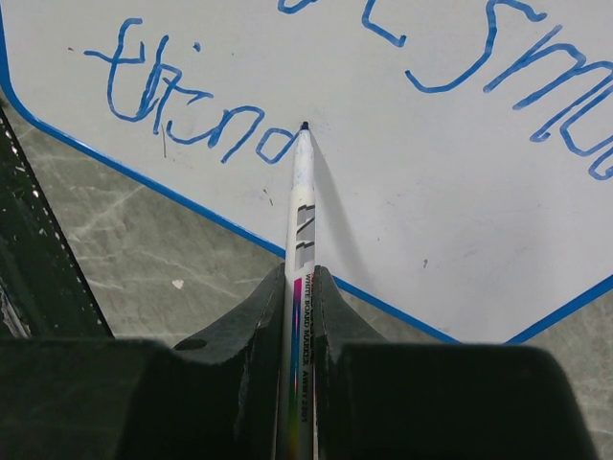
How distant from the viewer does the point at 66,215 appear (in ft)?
1.04

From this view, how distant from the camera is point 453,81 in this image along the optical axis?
14.4 centimetres

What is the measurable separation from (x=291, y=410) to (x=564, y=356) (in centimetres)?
37.1

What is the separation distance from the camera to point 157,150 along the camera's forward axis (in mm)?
183

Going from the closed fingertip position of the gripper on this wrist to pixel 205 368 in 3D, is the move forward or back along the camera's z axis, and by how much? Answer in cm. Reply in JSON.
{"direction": "back", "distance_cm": 10.7}

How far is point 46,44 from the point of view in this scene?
6.46 inches

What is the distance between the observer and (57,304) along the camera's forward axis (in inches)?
12.79

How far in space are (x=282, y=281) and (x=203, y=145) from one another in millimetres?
85

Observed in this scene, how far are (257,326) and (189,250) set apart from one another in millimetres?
258

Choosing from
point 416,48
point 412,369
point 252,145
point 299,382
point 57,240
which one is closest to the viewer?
point 412,369

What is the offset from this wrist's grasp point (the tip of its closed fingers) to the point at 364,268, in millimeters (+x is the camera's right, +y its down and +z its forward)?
(33, 4, 54)

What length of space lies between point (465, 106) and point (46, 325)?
369mm

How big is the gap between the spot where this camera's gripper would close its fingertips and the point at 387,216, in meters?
0.06

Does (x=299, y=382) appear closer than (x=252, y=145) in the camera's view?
Yes

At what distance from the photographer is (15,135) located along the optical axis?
30.7 cm

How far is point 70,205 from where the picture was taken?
1.040ft

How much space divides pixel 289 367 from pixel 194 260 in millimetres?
241

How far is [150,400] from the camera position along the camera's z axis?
0.117 feet

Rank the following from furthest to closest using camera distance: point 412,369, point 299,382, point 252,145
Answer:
point 252,145, point 299,382, point 412,369

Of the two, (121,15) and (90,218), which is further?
(90,218)

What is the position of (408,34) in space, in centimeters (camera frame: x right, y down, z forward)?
(3.5, -7.1, 13.7)

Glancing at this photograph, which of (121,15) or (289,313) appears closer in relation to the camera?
(289,313)

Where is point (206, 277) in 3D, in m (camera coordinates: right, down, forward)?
(-0.095, 0.044, 0.332)

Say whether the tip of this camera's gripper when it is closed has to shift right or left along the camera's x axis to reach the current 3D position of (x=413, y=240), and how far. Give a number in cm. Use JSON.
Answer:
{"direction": "right", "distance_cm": 5.5}

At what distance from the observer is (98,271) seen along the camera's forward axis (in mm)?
325

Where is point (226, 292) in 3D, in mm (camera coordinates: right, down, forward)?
(-78, 58, 335)

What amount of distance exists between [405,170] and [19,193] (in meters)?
0.32
